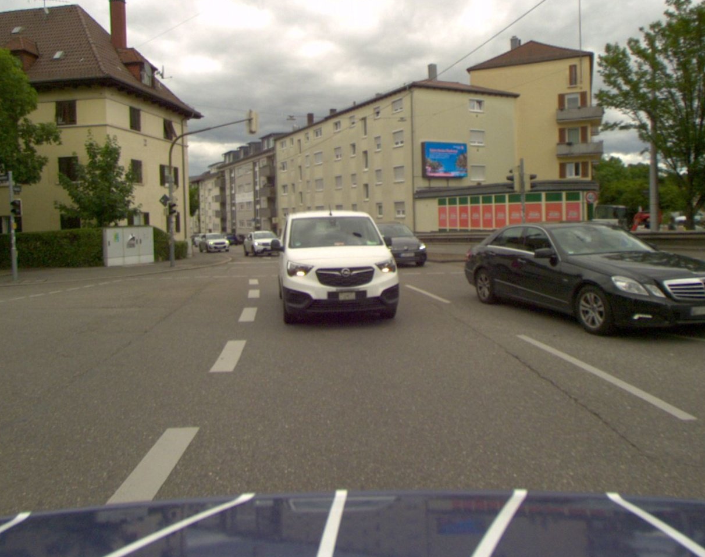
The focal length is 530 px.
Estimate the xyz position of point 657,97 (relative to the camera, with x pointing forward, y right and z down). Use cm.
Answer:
(1968, 1152, -686)

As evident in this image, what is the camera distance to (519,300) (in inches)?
329

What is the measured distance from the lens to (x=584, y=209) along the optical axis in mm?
31490

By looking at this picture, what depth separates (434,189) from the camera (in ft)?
129

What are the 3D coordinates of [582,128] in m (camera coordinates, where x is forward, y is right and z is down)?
(43.27, 19.08, -12.50)

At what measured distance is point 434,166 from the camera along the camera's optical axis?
41.0m

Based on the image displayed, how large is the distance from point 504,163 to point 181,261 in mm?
30137

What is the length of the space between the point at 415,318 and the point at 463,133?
36.7 metres

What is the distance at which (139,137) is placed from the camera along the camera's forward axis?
1134 inches

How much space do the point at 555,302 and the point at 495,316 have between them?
142 centimetres

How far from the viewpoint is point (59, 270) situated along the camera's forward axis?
22.3 m

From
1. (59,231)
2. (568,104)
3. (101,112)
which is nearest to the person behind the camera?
(59,231)

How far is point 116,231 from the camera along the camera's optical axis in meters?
23.1

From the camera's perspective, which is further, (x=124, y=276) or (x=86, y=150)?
(x=86, y=150)

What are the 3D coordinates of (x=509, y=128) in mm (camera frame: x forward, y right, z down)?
(44855, 13521, -12969)

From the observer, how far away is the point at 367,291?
8395 millimetres

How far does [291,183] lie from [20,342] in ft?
189

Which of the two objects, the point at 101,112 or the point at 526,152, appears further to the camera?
the point at 526,152

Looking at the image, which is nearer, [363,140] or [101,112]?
[101,112]

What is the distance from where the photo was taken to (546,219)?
103ft

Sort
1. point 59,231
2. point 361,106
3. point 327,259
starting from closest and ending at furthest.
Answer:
1. point 327,259
2. point 59,231
3. point 361,106

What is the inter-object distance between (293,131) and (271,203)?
43.8 ft

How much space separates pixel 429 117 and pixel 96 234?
27.3 metres
